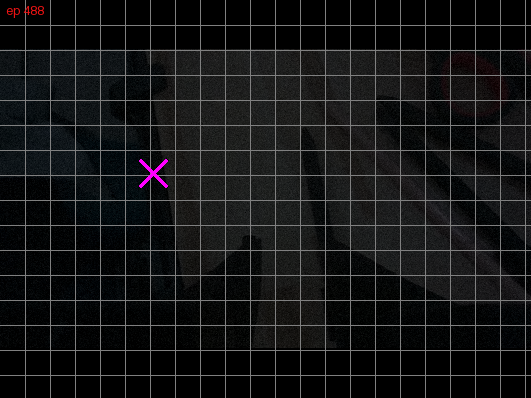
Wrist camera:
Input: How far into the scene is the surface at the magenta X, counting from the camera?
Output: 22.1 centimetres.
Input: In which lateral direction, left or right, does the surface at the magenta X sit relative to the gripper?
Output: Left.
